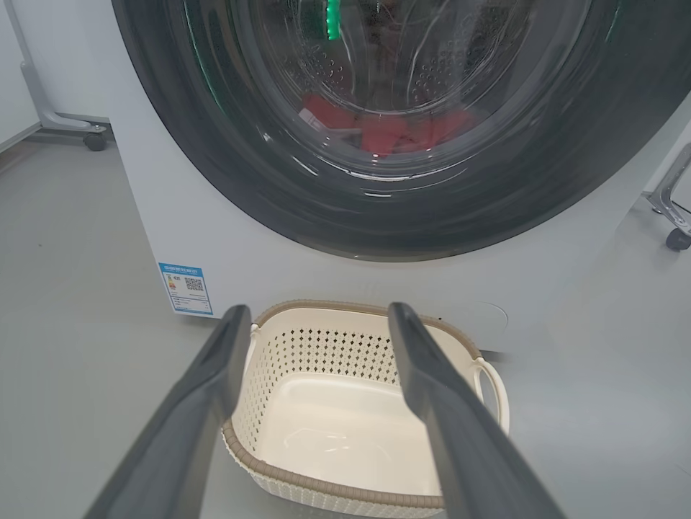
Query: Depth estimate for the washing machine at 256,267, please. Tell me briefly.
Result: In camera coordinates, the washing machine at 256,267 has a depth of 45 centimeters.
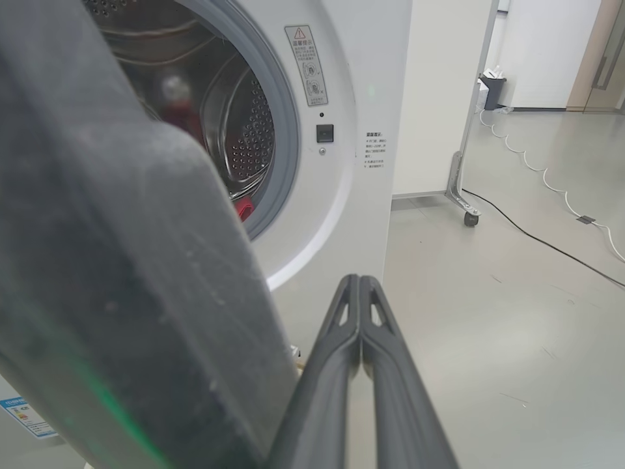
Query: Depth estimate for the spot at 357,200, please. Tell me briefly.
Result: In camera coordinates, the spot at 357,200 has a depth of 39 centimeters.
